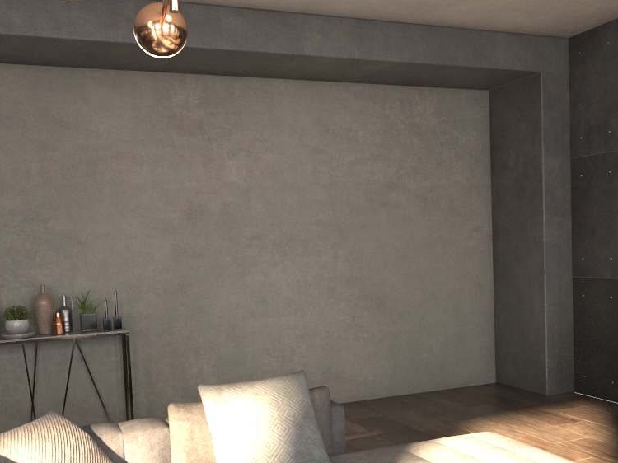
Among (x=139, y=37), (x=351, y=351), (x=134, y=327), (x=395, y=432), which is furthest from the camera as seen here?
(x=351, y=351)

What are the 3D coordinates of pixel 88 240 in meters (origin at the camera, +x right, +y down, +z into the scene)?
(-1.65, 0.08, 5.53)

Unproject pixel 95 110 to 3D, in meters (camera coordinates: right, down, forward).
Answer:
(-1.59, -0.89, 5.59)

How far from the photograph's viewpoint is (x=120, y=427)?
10.9 feet

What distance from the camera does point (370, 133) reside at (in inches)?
252

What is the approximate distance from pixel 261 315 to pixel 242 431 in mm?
2849

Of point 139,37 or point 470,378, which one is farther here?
point 470,378

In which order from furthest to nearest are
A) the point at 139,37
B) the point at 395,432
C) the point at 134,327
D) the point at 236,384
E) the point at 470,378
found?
the point at 470,378, the point at 134,327, the point at 395,432, the point at 236,384, the point at 139,37

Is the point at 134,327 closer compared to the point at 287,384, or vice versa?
the point at 287,384

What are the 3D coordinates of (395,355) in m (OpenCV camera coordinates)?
(0.77, 1.11, 6.43)

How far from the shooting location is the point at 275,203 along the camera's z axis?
19.9ft

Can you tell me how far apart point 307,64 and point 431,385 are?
120 inches

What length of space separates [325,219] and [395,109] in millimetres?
1191

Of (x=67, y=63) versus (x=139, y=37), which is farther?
(x=67, y=63)

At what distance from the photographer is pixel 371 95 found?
21.1 ft

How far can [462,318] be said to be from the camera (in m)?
6.70

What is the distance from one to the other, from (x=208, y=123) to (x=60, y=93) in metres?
1.11

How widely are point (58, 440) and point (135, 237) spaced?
284cm

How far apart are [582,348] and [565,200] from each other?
128 cm

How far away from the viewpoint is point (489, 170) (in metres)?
6.84

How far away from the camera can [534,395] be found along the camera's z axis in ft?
20.2

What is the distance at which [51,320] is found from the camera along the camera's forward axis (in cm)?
525

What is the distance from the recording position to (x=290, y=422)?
3228 mm
